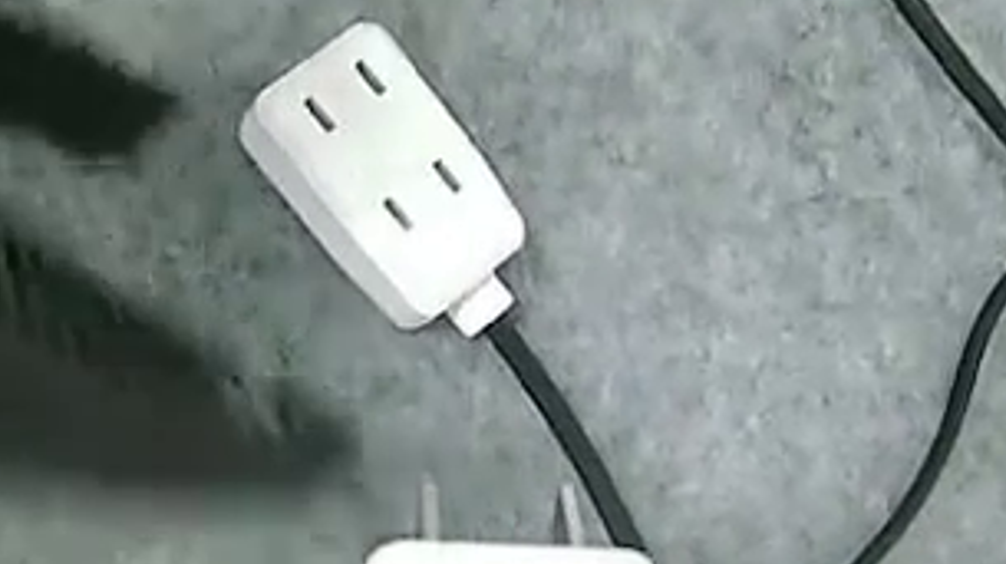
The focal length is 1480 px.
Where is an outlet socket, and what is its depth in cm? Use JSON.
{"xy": [380, 176], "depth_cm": 26.6}
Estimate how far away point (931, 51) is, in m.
0.32
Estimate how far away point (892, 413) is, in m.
0.33
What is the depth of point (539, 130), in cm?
30.0
